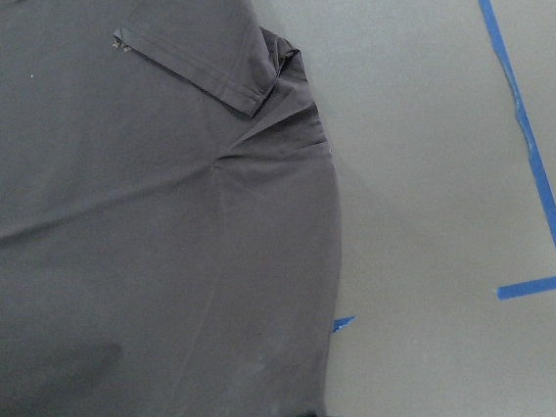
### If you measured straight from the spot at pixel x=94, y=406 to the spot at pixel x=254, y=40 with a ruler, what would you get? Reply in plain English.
33.1cm or so.

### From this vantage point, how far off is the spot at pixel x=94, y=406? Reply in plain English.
I'd estimate 36.5cm.

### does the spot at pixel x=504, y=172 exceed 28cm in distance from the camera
yes

